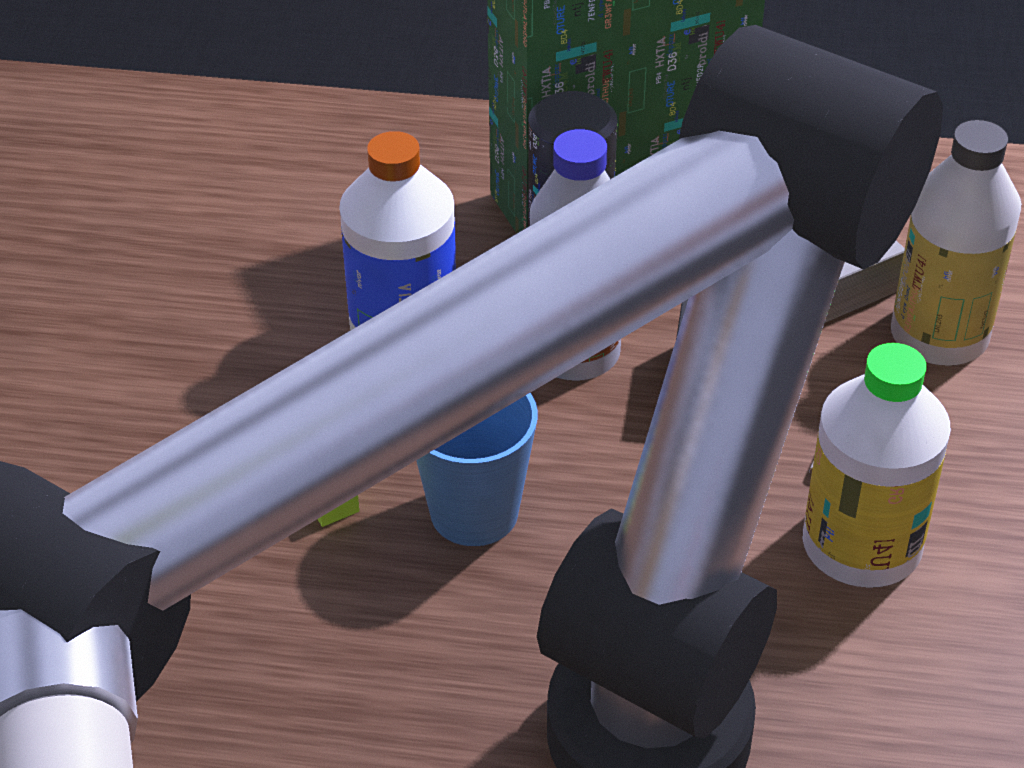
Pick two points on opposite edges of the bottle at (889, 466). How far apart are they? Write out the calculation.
Real span ≈ 6.6 cm
Edge pixels: (815, 452), (939, 477)
Span in the image = sqrt((939 - 815)^2 + (477 - 452)^2) = 126 px
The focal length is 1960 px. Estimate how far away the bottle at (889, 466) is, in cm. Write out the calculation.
Distance from the camera = focal length * real span / span in the image = 1960 * 6.6 / 126 = 102.7 cm
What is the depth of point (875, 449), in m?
1.011
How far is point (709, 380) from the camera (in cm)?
86.5
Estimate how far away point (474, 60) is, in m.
2.590
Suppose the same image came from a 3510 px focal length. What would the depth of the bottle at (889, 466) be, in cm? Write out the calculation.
Distance from the camera = focal length * real span / span in the image = 3510 * 6.6 / 126 = 183.9 cm
